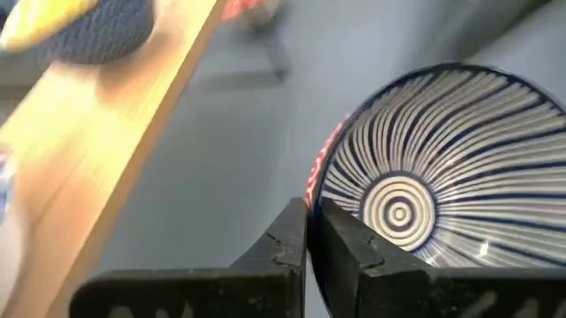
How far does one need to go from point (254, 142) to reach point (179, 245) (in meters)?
0.155

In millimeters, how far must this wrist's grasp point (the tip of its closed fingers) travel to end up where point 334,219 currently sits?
25

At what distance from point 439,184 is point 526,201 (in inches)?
1.44

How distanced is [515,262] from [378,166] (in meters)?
0.071

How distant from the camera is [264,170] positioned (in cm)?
34.6

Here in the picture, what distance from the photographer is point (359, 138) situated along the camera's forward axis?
13.2cm

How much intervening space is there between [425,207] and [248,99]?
327 millimetres

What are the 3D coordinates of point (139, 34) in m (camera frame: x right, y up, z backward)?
(-0.106, 0.092, -0.205)

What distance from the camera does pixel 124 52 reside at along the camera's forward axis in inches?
8.15

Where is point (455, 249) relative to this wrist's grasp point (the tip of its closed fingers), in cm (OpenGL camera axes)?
(7.1, -2.3, -2.6)

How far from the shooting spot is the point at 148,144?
7.63 inches

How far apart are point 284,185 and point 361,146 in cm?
19.8

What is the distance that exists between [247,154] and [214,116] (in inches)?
4.14

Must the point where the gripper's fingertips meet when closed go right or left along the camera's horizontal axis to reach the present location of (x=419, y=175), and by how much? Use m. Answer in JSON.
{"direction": "right", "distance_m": 0.057}

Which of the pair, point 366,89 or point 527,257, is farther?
point 366,89

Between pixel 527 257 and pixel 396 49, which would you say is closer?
pixel 527 257

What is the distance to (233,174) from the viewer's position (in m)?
0.361

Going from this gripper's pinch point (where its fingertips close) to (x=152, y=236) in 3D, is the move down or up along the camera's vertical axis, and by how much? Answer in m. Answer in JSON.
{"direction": "down", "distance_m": 0.075}

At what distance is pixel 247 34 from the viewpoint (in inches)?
20.54

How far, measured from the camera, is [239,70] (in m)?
0.471

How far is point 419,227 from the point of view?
14.1 centimetres

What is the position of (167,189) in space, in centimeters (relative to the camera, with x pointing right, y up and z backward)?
(-16.2, -3.8, -39.2)

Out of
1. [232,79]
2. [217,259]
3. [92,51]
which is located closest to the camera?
[92,51]

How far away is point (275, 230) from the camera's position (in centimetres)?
7.7

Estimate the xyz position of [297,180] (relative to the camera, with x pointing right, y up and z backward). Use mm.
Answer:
(13, -21, -320)

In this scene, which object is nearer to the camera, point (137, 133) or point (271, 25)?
point (137, 133)

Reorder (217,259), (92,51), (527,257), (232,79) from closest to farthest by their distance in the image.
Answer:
(527,257) → (92,51) → (217,259) → (232,79)
